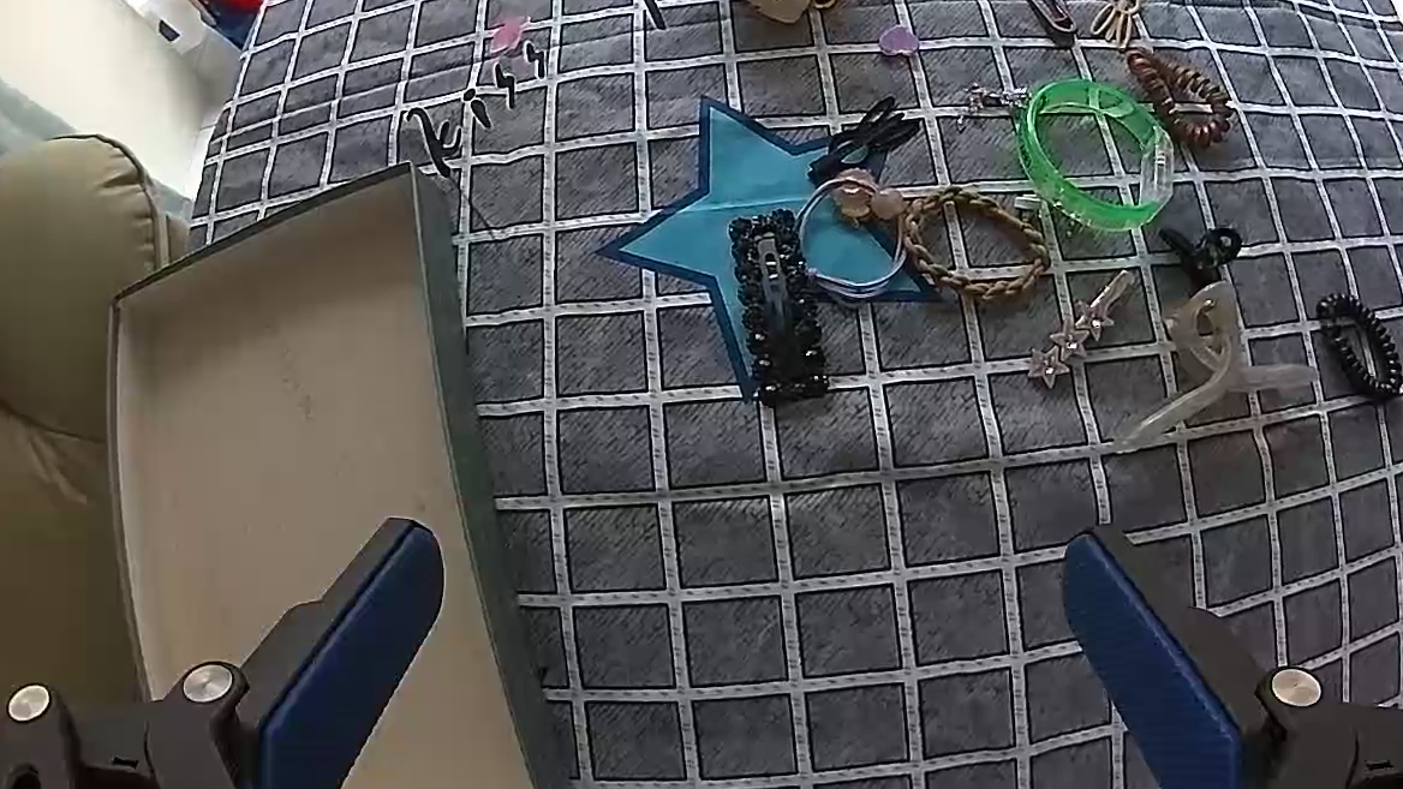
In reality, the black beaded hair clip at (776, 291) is 3.0 centimeters wide.
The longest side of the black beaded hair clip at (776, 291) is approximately 7.8 centimeters.
